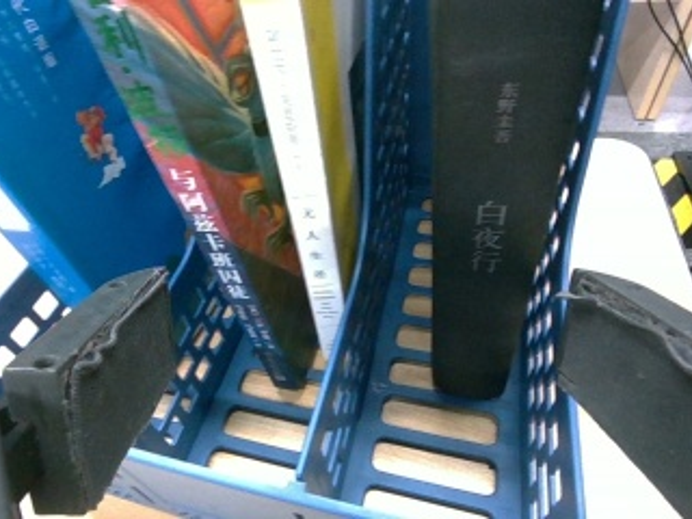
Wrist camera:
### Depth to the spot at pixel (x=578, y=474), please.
144 millimeters

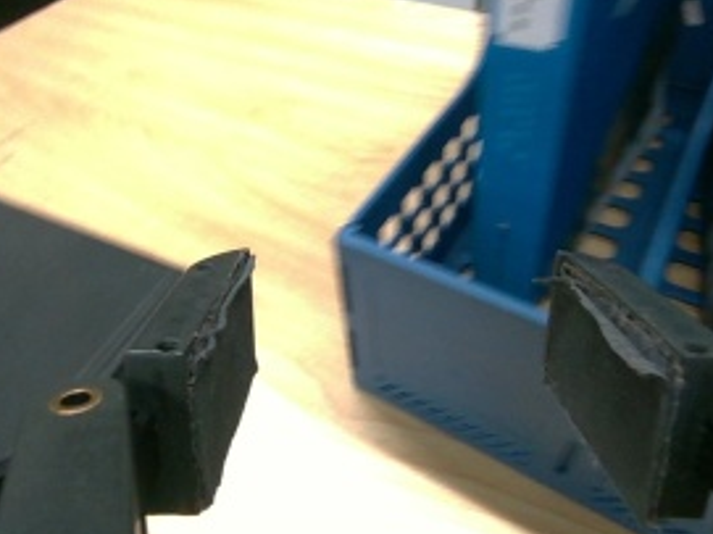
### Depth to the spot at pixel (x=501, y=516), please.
202 millimeters

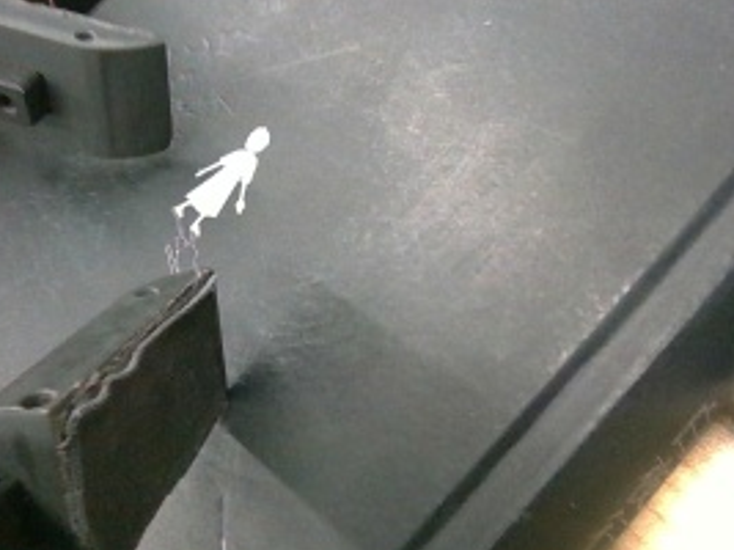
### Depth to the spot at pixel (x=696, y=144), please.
82 millimeters

